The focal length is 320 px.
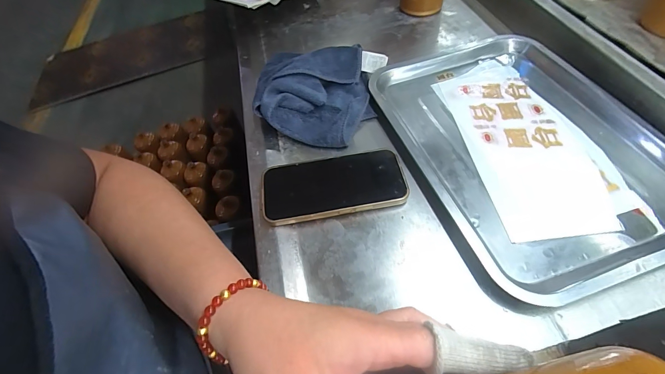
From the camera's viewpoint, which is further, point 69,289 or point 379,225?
point 379,225

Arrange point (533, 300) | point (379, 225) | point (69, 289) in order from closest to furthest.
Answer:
point (69, 289), point (533, 300), point (379, 225)

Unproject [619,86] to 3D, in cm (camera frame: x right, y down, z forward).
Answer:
(35.1, -12.3, 38.8)

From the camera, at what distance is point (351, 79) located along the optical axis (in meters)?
0.444

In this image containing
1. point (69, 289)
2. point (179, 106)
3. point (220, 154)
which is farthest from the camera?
point (179, 106)

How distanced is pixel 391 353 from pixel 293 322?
0.053 m

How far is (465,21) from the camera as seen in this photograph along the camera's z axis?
556mm

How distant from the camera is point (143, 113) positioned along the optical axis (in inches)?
73.55

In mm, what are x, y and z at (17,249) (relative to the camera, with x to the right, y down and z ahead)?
(-153, 30, 154)

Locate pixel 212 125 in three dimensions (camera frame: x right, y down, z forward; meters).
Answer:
(-0.439, -0.226, 1.160)

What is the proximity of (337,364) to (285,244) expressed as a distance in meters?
0.178

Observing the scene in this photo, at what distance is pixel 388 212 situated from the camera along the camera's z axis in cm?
34.2

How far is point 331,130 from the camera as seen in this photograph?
1.295ft

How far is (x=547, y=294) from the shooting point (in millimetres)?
263

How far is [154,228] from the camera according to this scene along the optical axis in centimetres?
24.3

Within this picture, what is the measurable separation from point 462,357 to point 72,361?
0.193 m

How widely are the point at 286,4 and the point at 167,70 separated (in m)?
1.553

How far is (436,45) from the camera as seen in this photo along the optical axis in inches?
20.45

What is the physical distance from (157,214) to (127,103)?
1985 mm

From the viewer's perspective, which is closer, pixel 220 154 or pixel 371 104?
pixel 371 104

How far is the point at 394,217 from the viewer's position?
1.110 ft

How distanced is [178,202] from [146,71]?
2024 millimetres
